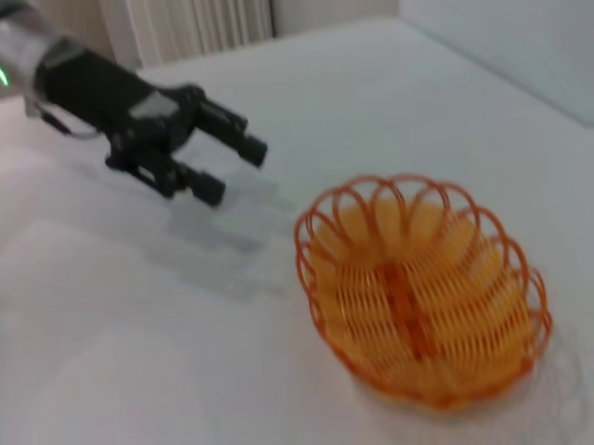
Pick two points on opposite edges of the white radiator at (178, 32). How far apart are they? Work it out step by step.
True span ≈ 48.6 cm
Edges: (109, 32), (272, 32)
Span in the image = 272 - 109 = 163 px
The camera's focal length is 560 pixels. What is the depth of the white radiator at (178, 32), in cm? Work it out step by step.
Depth = focal length · true span / span in the image = 560 · 48.6 / 163 = 167.0 cm
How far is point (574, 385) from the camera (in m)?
0.303
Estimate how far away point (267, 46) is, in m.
0.723
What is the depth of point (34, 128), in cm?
59.7
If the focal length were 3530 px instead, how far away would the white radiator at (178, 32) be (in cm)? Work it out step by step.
Depth = focal length · true span / span in the image = 3530 · 48.6 / 163 = 1052.5 cm
